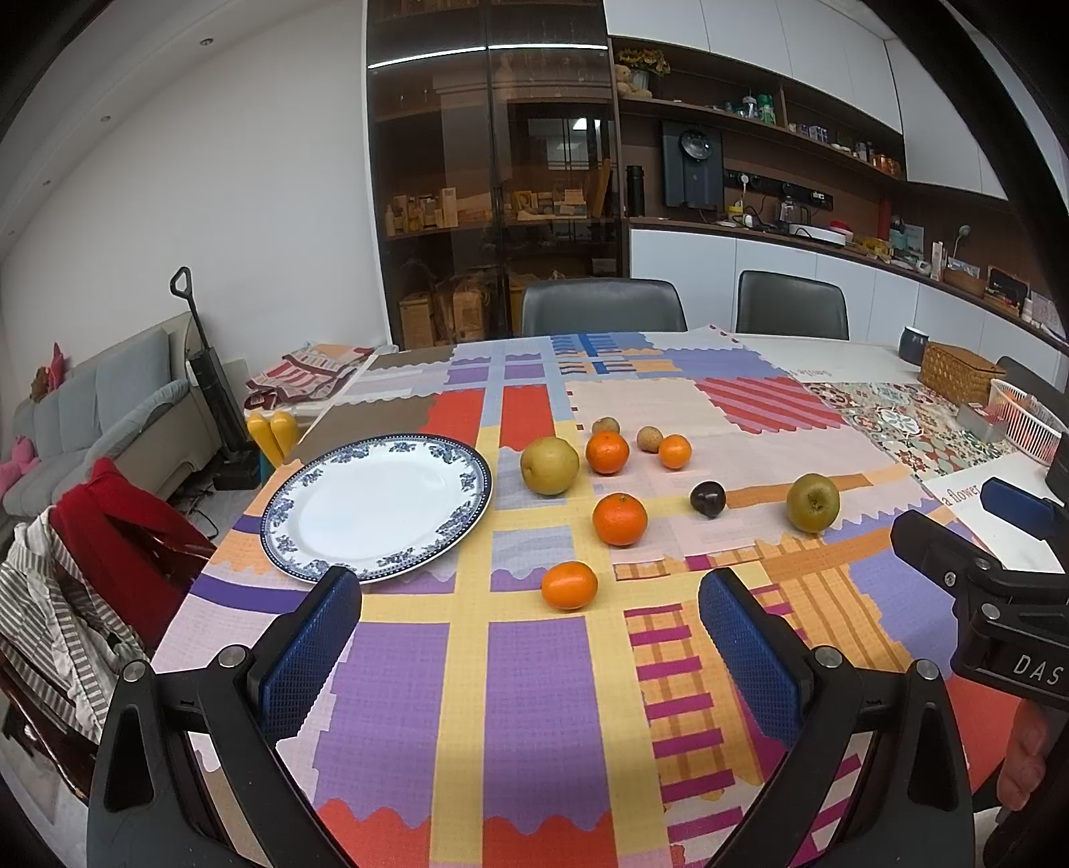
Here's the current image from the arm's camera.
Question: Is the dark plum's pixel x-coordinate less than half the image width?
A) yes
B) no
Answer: B

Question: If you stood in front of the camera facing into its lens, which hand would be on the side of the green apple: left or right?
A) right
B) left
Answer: B

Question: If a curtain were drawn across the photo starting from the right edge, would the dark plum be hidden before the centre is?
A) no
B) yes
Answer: B

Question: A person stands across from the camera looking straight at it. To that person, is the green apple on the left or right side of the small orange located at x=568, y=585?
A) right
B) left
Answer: B

